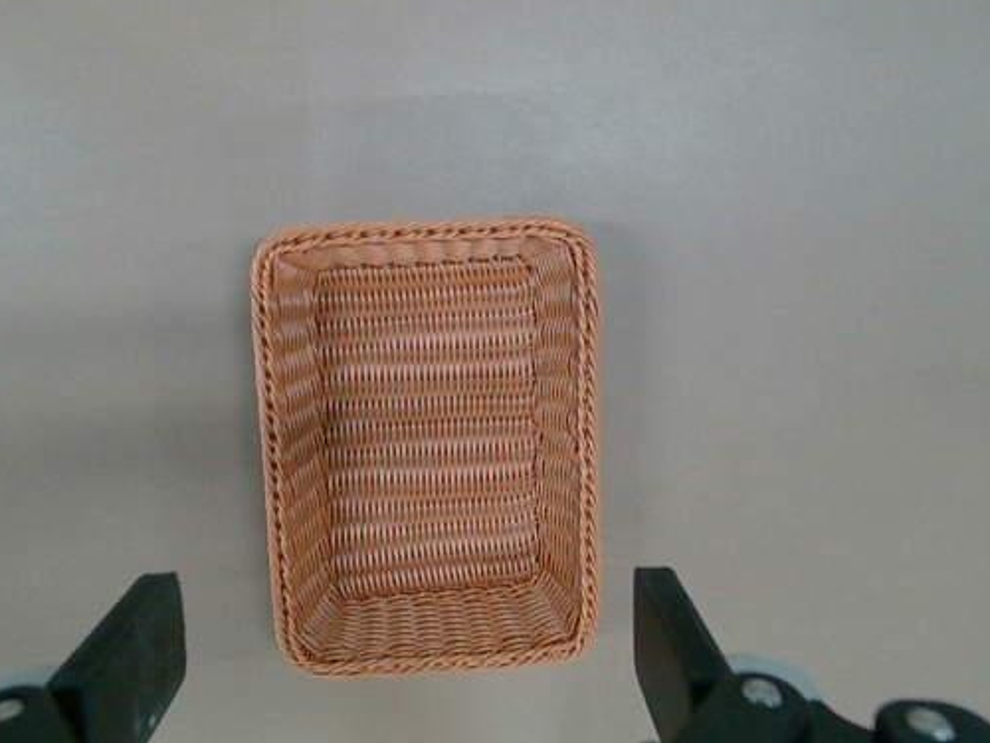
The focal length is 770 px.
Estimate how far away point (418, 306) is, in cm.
59.8
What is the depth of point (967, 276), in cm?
61.2
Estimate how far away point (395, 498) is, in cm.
61.9
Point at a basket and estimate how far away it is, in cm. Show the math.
Pixel: (426, 349)
Endpoints: (422, 222), (439, 671)
Size in pixels = sqrt((439 - 422)**2 + (671 - 222)**2) = 449 px
True size ~ 33.8 cm
Distance = focal length * true size / size in pixels = 770 * 33.8 / 449 = 58.0 cm
